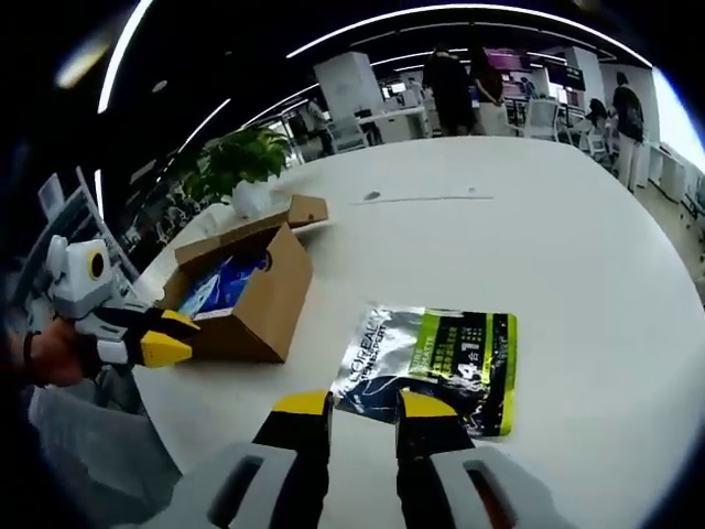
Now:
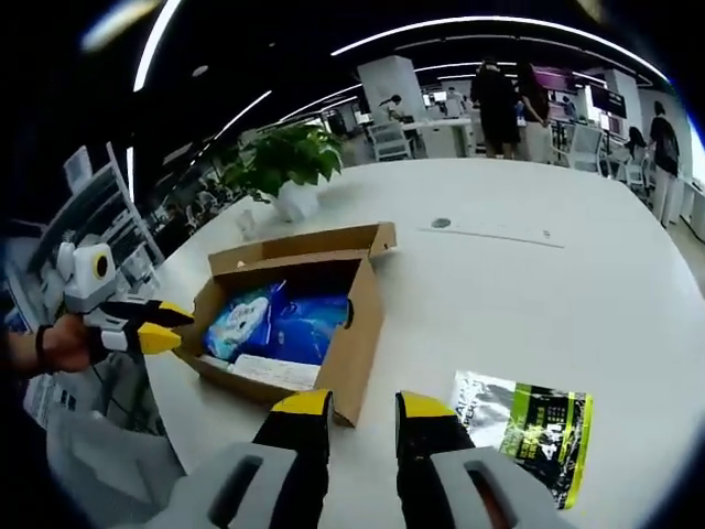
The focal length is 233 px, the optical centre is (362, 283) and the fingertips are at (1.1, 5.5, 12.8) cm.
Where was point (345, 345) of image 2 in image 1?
[265, 284]
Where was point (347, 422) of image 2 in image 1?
[276, 355]
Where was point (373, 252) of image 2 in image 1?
[294, 219]
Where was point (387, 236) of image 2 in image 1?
[313, 208]
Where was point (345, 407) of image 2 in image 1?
[267, 335]
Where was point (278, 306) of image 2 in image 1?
[226, 275]
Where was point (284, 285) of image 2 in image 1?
[231, 260]
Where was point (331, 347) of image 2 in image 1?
[248, 285]
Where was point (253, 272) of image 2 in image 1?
[208, 255]
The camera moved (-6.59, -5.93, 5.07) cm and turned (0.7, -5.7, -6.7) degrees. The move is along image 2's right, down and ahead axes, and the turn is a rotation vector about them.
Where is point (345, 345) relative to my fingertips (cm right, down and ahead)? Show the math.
Match in image 1: (265, 284)
Lens distortion: small
Without the rotation = (265, 284) rotated by (-0.7, 5.7, 6.7) degrees = (292, 277)
Parallax in y = 277 − 345 = -68 px
Pixels from centre = 277 − 283 = -6 px
Depth = (focal length × move down − pixels from centre × move ahead) ÷ parallax = (233 × (-5.93) − (-6) × 5.07) ÷ (-68) = (-1381.69 − (-30.42)) ÷ (-68) = -1351.27 ÷ (-68) = 19.9 cm
Right of the camera = (x − centre x) × depth ÷ focal length = (345 − 362) × 19.9 ÷ 233 = -1.5 cm
Down from the camera = (y − centre y) × depth ÷ focal length = (345 − 283) × 19.9 ÷ 233 = 5.3 cm
Offset = (right, down, depth) − fingertips = (-1.5, 5.3, 19.9) − (1.1, 5.5, 12.8) = (-2.6, -0.2, 7.1) cm
Would the fingertips close on that exact spot? no
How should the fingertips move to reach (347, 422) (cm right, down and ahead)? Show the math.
Match in image 1: (276, 355)
Lens distortion: too large to triangulate
Depth ≈ 19.2 cm
Right of the camera ≈ -1.4 cm
Down from the camera ≈ 13.1 cm
Offset = (right, down, depth) − fingertips = (-1.4, 13.1, 19.2) − (1.1, 5.5, 12.8) = (-2.5, 7.6, 6.4) cm
Would the fingertips close on that exact spot? no
